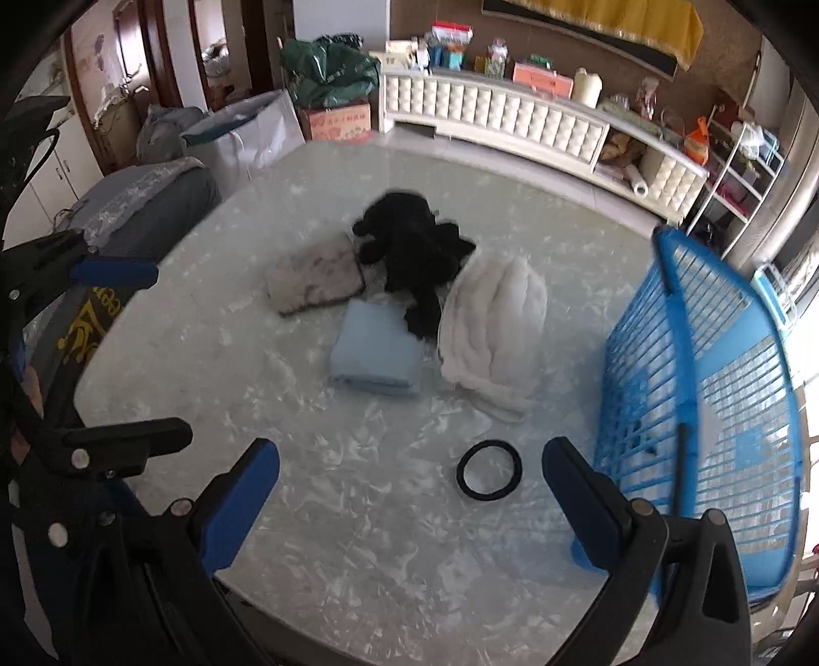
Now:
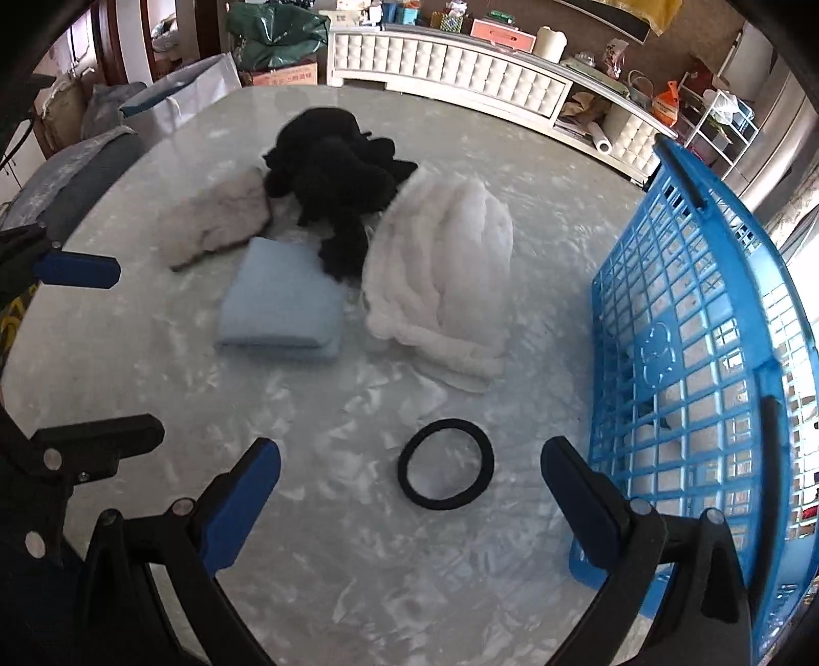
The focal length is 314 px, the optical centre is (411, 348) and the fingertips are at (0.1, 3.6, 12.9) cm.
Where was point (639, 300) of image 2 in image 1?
[630, 359]
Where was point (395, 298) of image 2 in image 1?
[460, 355]
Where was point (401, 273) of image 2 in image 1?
[464, 336]
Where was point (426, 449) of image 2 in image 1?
[476, 460]
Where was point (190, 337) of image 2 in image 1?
[299, 370]
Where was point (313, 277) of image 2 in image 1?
[400, 334]
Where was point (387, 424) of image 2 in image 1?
[450, 442]
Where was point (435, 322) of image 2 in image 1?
[487, 373]
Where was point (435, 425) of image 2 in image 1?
[483, 443]
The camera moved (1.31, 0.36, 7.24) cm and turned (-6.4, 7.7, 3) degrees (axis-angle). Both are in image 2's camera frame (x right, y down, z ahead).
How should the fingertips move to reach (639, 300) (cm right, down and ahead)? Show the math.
In image 1: (630, 359)
Lens distortion: too large to triangulate
Depth ≈ 13.4 cm
Right of the camera ≈ 12.1 cm
Down from the camera ≈ -2.6 cm
From the fingertips = (right, down, depth) − fingertips = (12.1, -2.6, 13.4) − (0.1, 3.6, 12.9) = (12.0, -6.2, 0.5) cm
Between the fingers? no
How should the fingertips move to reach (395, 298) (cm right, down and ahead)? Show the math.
In image 1: (460, 355)
Lens distortion: small
With the camera's turn undone = (460, 355) rotated by (6.4, -7.7, -3) degrees = (417, 318)
Disparity in x = 417 − 395 = 22 px
Pixels from centre = 417 − 411 = 6 px
Depth = (focal length × move right − pixels from centre × move ahead) ÷ disparity = (314 × 1.31 − 6 × 7.24) ÷ 22 = (411.34 − 43.44) ÷ 22 = 367.9 ÷ 22 = 16.7 cm
Right of the camera = (x − centre x) × depth ÷ focal length = (395 − 411) × 16.7 ÷ 314 = -0.9 cm
Down from the camera = (y − centre y) × depth ÷ focal length = (298 − 348) × 16.7 ÷ 314 = -2.7 cm
From the fingertips = (right, down, depth) − fingertips = (-0.9, -2.7, 16.7) − (0.1, 3.6, 12.9) = (-1.0, -6.3, 3.8) cm
Between the fingers? no
